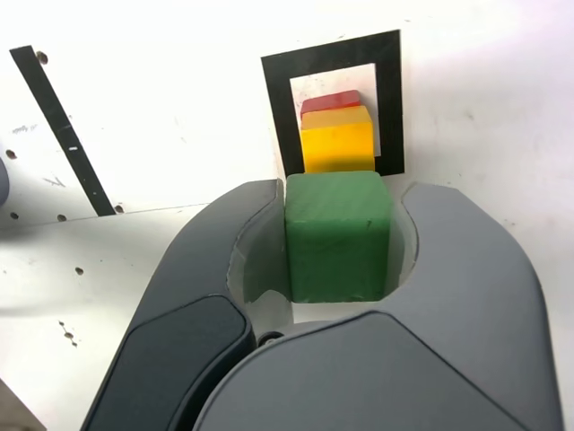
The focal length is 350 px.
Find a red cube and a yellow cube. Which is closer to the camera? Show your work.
Red cube: at (331, 100), depth ≈ 24.9 cm
Yellow cube: at (338, 142), depth ≈ 19.6 cm
Depths: 19.6 < 24.9
Answer: yellow cube
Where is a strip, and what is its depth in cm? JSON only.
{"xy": [63, 131], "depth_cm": 29.6}
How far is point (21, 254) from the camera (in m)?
0.373
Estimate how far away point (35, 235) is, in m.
0.358
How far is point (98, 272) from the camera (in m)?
0.375
